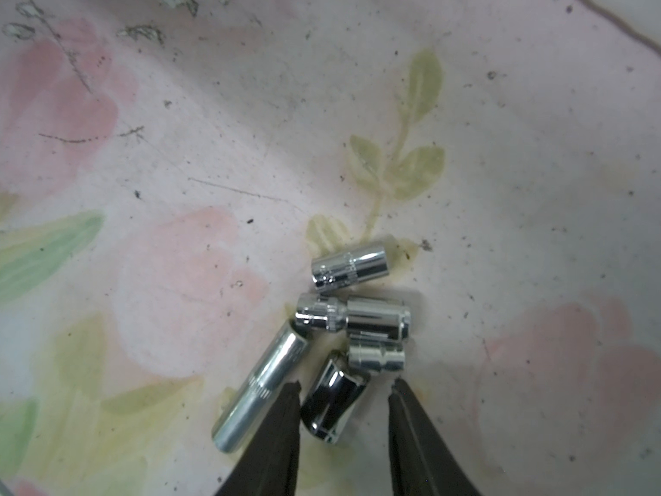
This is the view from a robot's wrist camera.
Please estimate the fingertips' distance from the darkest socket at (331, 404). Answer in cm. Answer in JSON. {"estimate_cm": 0.4}
